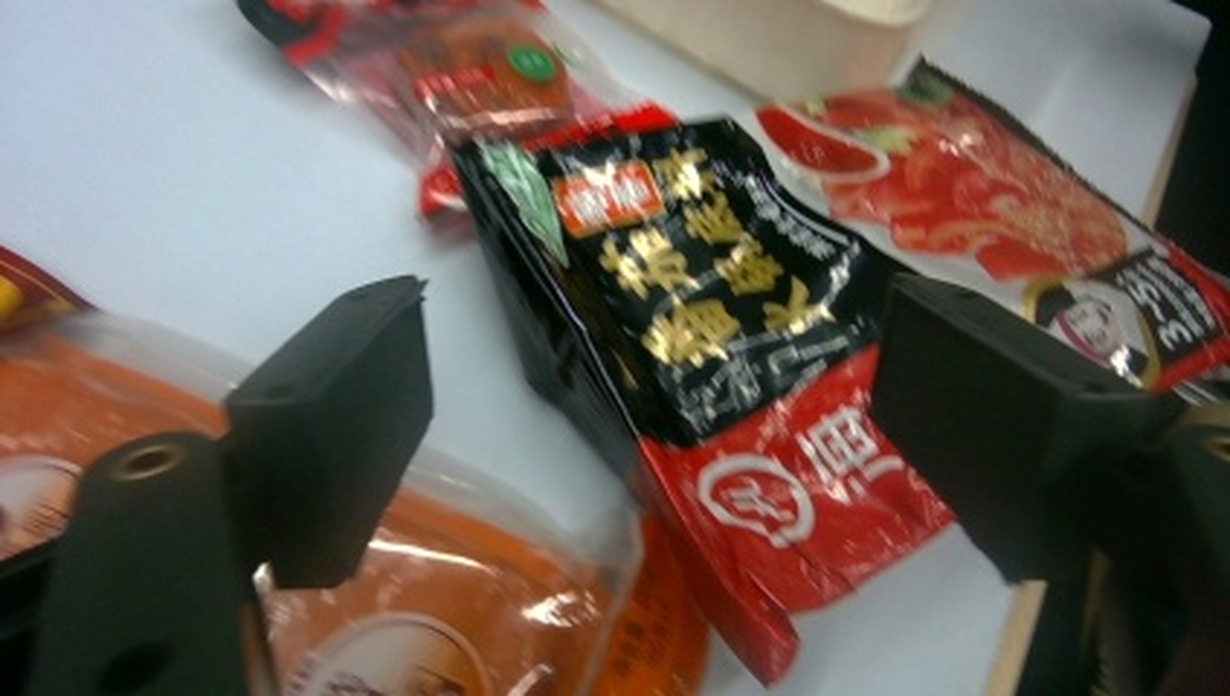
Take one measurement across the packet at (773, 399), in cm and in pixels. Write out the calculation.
True span: about 14.0 cm
Edge pixels: (581, 144), (894, 559)
Span in the image = sqrt((894 - 581)^2 + (559 - 144)^2) = 520 px
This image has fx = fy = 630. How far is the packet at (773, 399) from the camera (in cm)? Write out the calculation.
Distance = focal length * true span / span in the image = 630 * 14.0 / 520 = 17.0 cm
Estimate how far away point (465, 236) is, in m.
0.20
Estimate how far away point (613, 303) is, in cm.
16.9
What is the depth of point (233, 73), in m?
0.23
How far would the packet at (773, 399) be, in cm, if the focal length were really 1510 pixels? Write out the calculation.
Distance = focal length * true span / span in the image = 1510 * 14.0 / 520 = 40.7 cm
